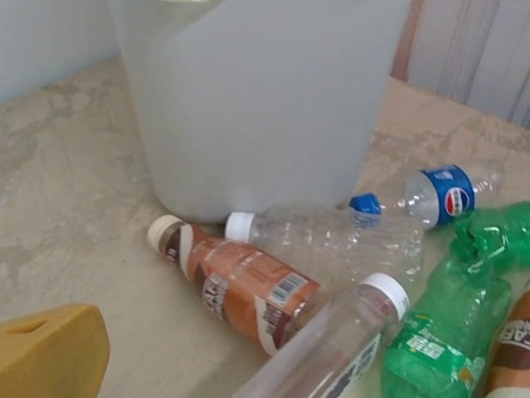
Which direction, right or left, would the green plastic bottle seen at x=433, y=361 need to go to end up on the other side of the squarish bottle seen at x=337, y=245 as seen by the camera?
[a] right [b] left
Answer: [b] left
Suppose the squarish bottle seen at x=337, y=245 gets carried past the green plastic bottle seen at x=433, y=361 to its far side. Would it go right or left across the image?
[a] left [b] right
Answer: [b] right
